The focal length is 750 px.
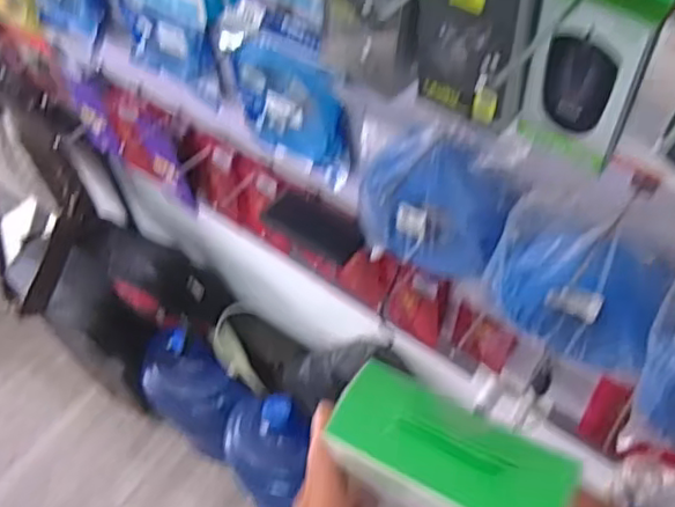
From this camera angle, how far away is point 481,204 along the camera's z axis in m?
0.708

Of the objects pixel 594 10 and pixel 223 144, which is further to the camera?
pixel 223 144

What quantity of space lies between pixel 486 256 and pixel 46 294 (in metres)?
1.161

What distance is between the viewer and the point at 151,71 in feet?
3.389

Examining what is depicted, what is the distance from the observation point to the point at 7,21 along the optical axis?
1153 millimetres

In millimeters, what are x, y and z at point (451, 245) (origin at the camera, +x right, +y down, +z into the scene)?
(118, -8, 767)

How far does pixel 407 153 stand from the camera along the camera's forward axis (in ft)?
2.378

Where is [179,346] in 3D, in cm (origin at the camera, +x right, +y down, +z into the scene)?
(-34.0, 20.1, 162.6)

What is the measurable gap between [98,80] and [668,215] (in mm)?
879

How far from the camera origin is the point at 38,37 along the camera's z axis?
1167mm

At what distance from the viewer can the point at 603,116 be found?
1.773 feet

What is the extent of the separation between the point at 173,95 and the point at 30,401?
4.179 feet

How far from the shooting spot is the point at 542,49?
1.770 ft

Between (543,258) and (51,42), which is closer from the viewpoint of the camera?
(543,258)

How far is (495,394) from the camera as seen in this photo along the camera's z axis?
104.8 centimetres

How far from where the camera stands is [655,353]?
661mm

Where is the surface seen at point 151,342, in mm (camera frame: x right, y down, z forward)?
(-406, 194, 1651)

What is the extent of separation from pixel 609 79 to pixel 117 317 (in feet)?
4.508

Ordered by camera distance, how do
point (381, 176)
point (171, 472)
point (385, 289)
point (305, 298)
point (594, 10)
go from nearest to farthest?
point (594, 10)
point (381, 176)
point (385, 289)
point (305, 298)
point (171, 472)

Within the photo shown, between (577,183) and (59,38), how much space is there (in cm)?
84.3

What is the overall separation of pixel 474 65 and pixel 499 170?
15.1cm

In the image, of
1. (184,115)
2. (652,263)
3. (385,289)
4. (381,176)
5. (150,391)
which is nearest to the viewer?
(652,263)

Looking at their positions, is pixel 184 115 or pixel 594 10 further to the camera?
pixel 184 115
